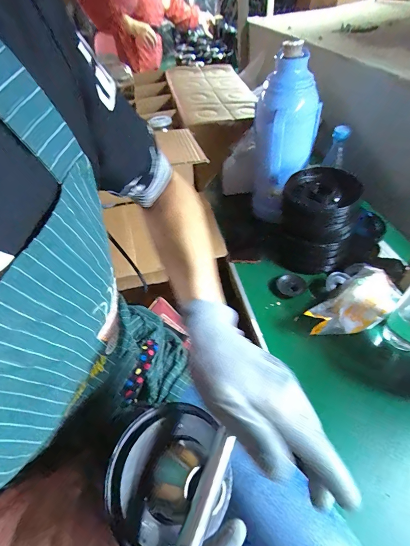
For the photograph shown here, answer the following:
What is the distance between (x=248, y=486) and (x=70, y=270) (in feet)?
0.993

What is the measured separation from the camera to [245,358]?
0.827 feet

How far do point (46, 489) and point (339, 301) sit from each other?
1.687ft

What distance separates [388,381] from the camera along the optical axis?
0.496m

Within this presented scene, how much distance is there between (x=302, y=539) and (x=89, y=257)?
0.351 m

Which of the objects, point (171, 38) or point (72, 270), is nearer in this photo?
point (72, 270)

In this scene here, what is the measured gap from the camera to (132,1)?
1434mm

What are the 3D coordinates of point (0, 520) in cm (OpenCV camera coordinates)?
(-22.9, 27.7, 33.0)

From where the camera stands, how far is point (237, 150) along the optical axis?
75.8 centimetres

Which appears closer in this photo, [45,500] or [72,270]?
[72,270]

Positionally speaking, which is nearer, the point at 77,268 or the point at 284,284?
the point at 77,268

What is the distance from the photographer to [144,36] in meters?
1.447

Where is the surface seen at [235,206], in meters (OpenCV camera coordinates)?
(0.091, -0.199, 0.886)

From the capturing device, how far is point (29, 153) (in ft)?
0.616

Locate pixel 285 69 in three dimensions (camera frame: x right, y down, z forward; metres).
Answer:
(0.156, -0.397, 0.575)

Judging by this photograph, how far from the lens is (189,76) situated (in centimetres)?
91.5

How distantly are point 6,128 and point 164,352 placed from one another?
380 mm

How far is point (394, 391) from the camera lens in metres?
0.486

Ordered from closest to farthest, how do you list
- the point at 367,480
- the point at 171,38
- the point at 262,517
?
the point at 262,517
the point at 367,480
the point at 171,38

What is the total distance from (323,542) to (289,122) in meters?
0.618

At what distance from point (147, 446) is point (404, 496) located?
14.45 inches

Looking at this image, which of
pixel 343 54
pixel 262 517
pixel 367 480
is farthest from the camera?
pixel 343 54

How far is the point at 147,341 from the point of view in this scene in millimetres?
442
